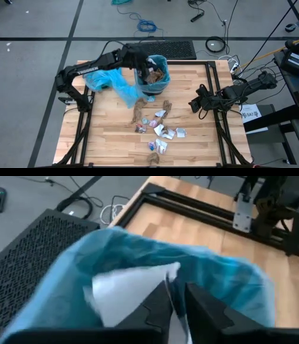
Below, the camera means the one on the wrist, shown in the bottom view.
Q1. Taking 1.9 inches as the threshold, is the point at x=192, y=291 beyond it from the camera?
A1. yep

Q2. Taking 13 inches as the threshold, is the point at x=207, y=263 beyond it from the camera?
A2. nope

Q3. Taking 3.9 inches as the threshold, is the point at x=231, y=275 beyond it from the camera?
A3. yep

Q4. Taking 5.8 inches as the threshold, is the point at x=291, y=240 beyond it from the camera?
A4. yep

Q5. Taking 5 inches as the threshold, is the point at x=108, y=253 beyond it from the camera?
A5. yep

